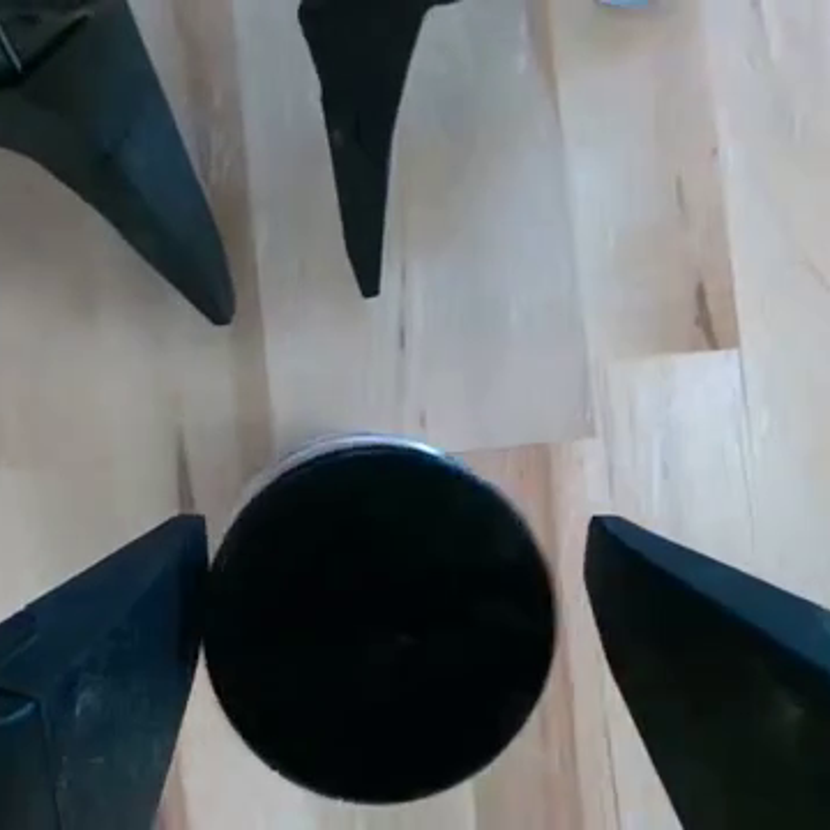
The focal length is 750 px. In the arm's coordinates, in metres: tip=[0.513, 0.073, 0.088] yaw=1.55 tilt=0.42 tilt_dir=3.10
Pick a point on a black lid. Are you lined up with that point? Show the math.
Black lid: pixel (381, 621)
Spot straight below the gripper: (399, 545)
Error right in the image ≈ -0.003 m
Error up in the image ≈ -0.011 m
Image right, in the arm's axes = (cos(yaw), sin(yaw)) = (cos(1.55), sin(1.55)) = (0.021, 1.000)
Image up, in the arm's axes = (-sin(yaw), cos(yaw)) = (-1.000, 0.021)
Move = error right × image right + error up × image up = -0.003 × (0.021, 1.000) + (-0.011) × (-1.000, 0.021) = (0.011, -0.003) m
New position = tip + move = (0.513, 0.073) + (0.011, -0.003) = (0.524, 0.070) m
Distance to move = √(0.011² + (-0.003)²) = 0.011 m
Lined up (within 0.02 m)? 0.011 < 0.02, so yes
